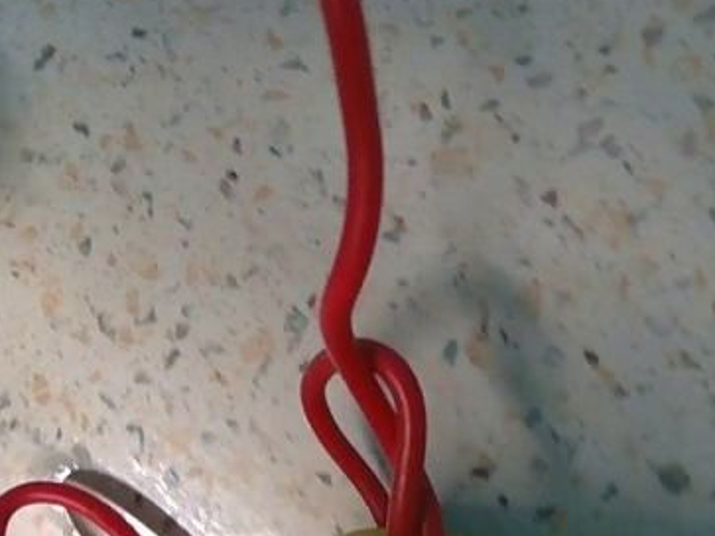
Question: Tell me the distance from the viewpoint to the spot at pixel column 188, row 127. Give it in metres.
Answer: About 0.109 m.

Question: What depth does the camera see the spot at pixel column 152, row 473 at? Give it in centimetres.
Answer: About 10.5 cm.

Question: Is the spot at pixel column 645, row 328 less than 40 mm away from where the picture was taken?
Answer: No.

